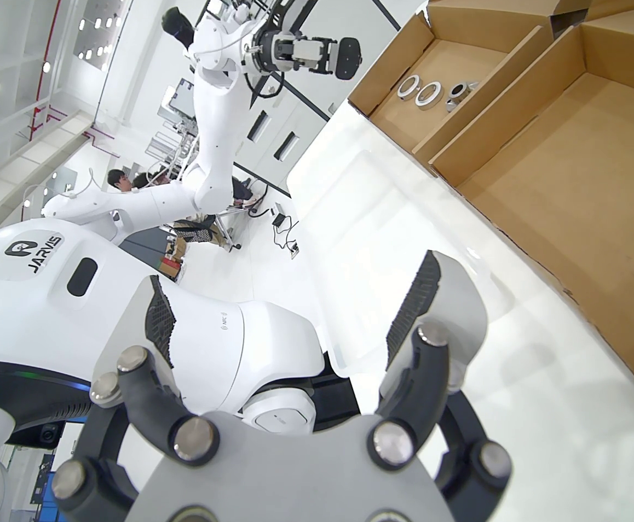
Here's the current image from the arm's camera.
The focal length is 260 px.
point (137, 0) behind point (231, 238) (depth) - 1.20 m
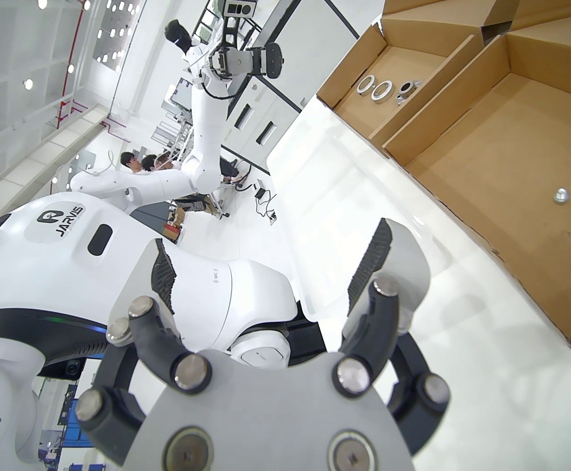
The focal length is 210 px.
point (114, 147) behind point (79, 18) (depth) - 1.79 m
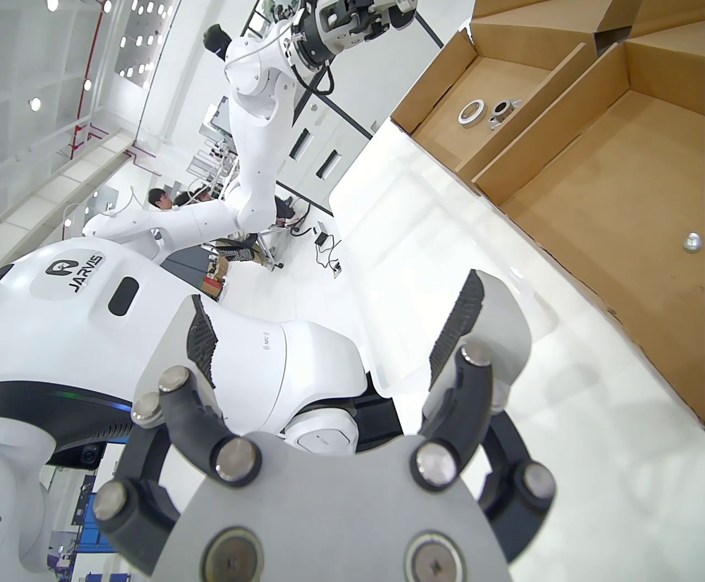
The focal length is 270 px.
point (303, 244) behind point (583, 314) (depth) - 2.45 m
